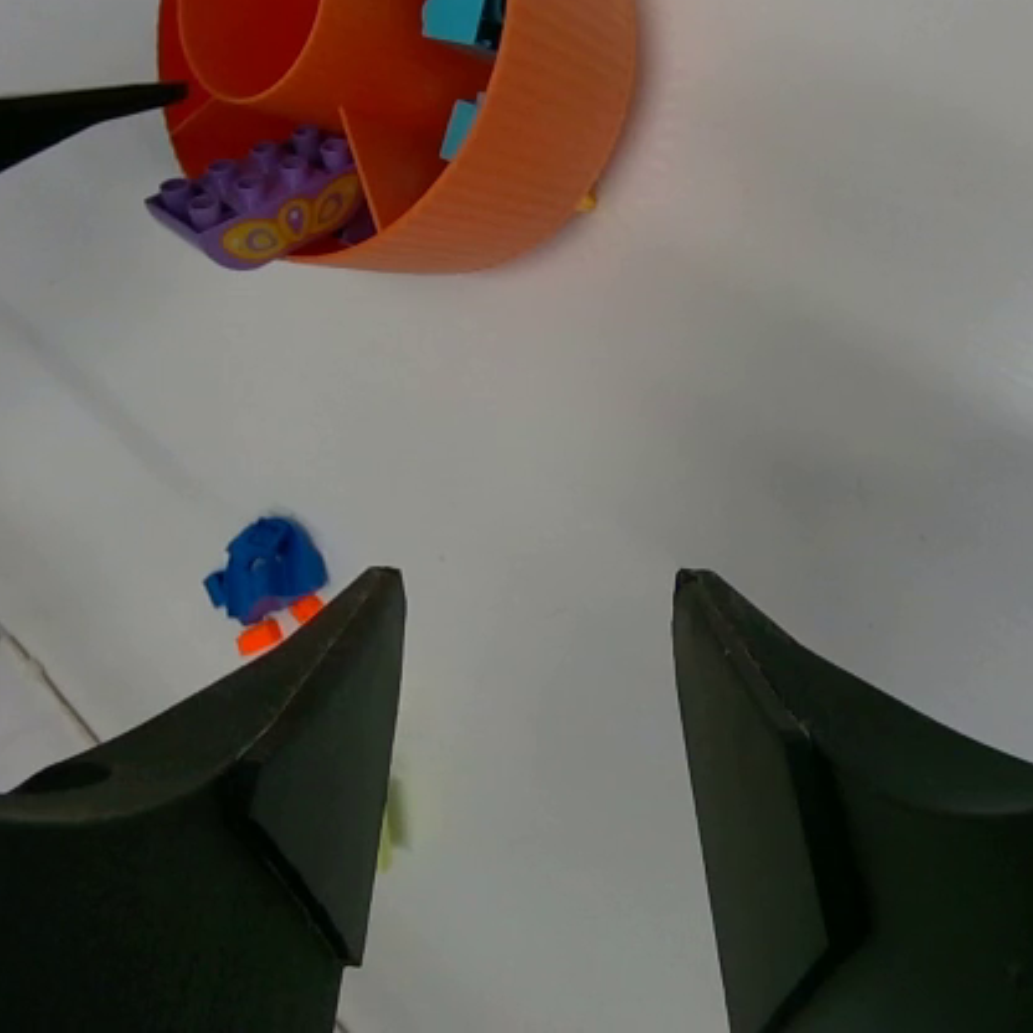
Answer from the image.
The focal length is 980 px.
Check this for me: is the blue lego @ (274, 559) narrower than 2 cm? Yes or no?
no

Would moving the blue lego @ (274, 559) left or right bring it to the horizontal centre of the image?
right

